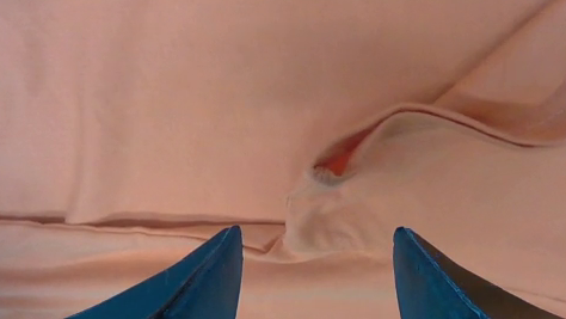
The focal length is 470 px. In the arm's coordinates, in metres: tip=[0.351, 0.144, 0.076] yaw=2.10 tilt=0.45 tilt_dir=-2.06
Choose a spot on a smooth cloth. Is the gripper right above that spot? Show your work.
Smooth cloth: at (164, 65)
Where the gripper would land: (352, 160)
Error right in the image ≈ -0.086 m
Error up in the image ≈ 0.034 m
Image right, in the arm's axes = (cos(yaw), sin(yaw)) = (cos(2.10), sin(2.10)) = (-0.505, 0.863)
Image up, in the arm's axes = (-sin(yaw), cos(yaw)) = (-0.863, -0.505)
Move = error right × image right + error up × image up = -0.086 × (-0.505, 0.863) + 0.034 × (-0.863, -0.505) = (0.014, -0.091) m
Target = tip + move = (0.351, 0.144) + (0.014, -0.091) = (0.365, 0.053) m
Distance to move = √(0.014² + (-0.091)²) = 0.092 m
Lined up (within 0.02 m)? 0.092 ≥ 0.02, so no
